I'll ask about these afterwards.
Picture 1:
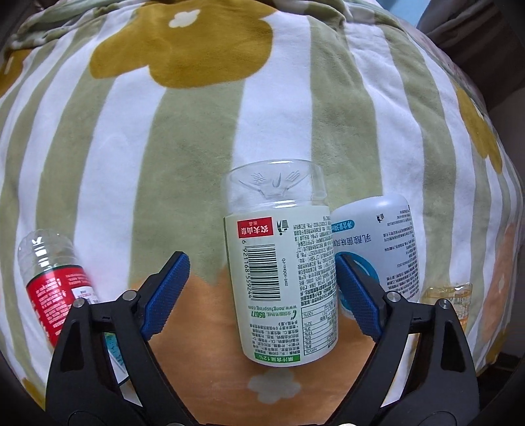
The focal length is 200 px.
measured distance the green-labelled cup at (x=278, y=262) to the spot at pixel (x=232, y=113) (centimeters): 12.1
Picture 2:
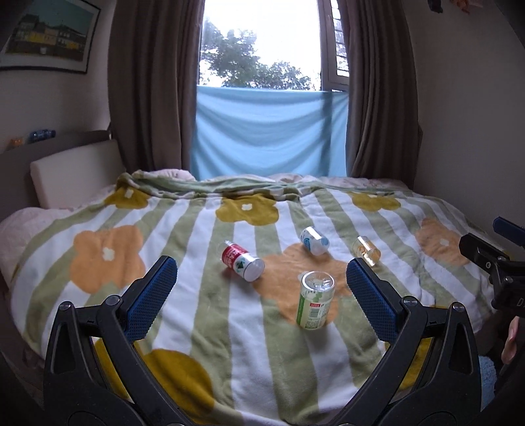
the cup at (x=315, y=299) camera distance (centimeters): 30.2
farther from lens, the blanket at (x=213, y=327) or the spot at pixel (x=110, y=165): spot at pixel (x=110, y=165)
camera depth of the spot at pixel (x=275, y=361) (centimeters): 26.0
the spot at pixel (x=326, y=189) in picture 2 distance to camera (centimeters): 89.9
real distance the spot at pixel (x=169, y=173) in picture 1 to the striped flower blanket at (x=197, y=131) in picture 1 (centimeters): 3.9
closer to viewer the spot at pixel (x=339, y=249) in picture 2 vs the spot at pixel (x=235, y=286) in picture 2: spot at pixel (x=235, y=286) in picture 2
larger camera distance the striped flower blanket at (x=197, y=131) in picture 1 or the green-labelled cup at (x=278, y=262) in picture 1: striped flower blanket
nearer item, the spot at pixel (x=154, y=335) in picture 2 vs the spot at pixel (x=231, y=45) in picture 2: spot at pixel (x=154, y=335) in picture 2
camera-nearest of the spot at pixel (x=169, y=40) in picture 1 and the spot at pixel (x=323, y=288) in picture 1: spot at pixel (x=323, y=288) in picture 1
